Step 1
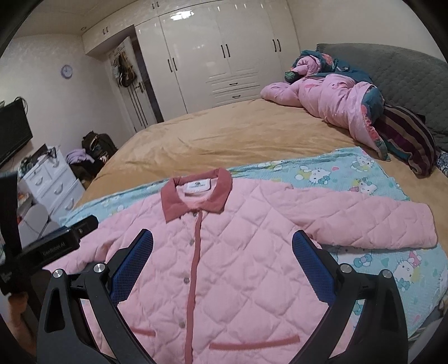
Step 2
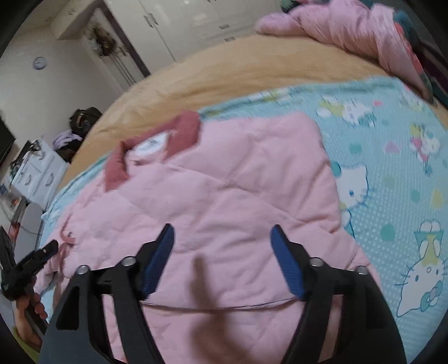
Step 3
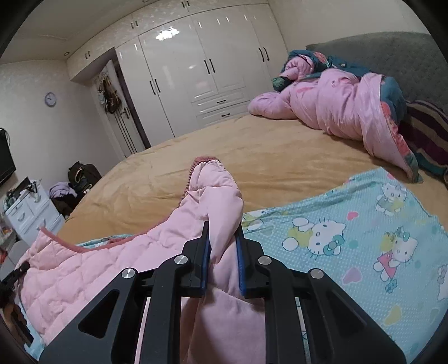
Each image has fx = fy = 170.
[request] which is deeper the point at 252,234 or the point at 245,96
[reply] point at 245,96
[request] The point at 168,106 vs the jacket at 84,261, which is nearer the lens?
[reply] jacket at 84,261
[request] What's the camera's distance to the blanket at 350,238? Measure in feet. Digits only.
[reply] 0.8
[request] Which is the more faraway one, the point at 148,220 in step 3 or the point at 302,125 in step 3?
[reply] point at 302,125 in step 3
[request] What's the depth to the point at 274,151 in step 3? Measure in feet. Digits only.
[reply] 2.1
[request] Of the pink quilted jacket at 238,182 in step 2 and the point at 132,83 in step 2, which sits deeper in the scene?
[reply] point at 132,83 in step 2
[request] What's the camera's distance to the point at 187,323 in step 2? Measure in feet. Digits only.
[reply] 0.4
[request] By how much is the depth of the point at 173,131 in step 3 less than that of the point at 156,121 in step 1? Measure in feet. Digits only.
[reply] 1.2
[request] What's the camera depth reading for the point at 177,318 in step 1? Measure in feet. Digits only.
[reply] 0.8
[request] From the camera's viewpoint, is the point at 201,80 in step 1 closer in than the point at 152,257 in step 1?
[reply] no
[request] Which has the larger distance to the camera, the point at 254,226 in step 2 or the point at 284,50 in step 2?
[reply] point at 284,50 in step 2
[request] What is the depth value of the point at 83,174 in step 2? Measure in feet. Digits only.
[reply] 1.5
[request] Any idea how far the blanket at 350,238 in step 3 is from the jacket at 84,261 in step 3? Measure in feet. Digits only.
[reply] 1.7
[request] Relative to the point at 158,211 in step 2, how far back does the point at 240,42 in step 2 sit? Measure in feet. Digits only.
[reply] 2.3
